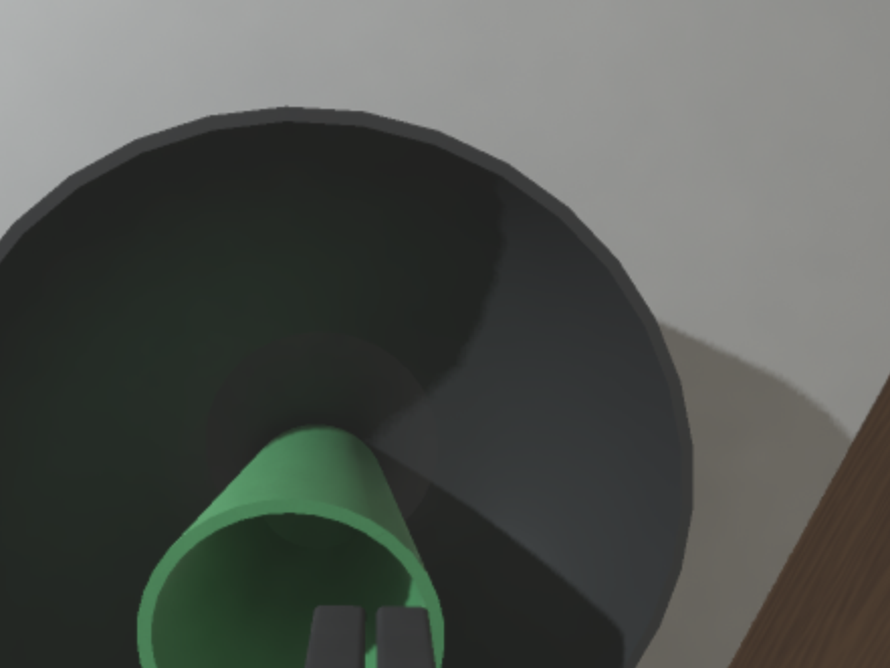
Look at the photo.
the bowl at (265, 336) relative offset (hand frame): Left: 3.5 cm, up: 4.1 cm and forward: 10.8 cm.
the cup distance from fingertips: 9.2 cm.
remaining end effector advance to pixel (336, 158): 6.7 cm.
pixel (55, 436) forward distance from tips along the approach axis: 8.3 cm.
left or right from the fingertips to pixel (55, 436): Left.
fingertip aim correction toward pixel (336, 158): Left: 0.9 cm and up: 9.0 cm.
